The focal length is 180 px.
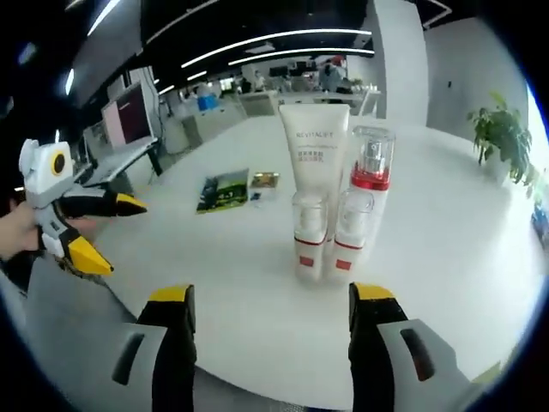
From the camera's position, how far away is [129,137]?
53.0cm

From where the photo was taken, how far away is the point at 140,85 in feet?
1.308

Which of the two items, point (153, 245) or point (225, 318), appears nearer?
point (225, 318)

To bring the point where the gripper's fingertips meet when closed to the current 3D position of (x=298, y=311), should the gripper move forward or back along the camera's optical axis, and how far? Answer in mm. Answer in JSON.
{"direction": "forward", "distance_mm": 54}

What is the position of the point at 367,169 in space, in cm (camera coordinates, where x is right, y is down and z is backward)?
(8.4, -3.2, -14.2)

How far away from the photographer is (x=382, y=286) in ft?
0.592

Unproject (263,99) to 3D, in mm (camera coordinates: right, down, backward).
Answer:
(-85, -1148, -1708)

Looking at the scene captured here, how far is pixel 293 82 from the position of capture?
367.7cm

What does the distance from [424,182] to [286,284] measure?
1.318 ft

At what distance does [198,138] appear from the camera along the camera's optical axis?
10.493 ft

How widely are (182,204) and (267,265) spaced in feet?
0.902

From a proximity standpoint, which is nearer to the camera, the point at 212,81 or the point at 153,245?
the point at 153,245

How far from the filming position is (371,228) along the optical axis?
0.554ft

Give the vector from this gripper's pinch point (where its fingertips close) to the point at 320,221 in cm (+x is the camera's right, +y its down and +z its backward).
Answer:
(2.9, -4.3, -2.0)

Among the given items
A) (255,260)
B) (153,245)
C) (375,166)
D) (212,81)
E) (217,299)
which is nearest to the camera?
(375,166)

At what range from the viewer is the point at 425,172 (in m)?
0.353

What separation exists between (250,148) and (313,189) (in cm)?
48.8

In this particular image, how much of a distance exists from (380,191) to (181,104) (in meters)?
3.652

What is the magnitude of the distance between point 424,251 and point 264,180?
14.00 inches

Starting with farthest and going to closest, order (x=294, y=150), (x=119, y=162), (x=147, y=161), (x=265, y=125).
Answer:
(x=147, y=161)
(x=265, y=125)
(x=119, y=162)
(x=294, y=150)

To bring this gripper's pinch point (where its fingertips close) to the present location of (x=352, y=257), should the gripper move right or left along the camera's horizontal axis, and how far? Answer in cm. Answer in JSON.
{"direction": "right", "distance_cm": 6.3}

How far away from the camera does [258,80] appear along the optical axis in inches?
170.64

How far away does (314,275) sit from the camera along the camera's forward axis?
18.9 cm

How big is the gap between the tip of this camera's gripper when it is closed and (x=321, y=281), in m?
0.102

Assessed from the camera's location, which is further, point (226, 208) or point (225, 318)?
point (226, 208)

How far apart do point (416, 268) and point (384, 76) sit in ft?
9.168

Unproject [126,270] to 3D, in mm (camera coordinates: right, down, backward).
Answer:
(-282, 125, -253)
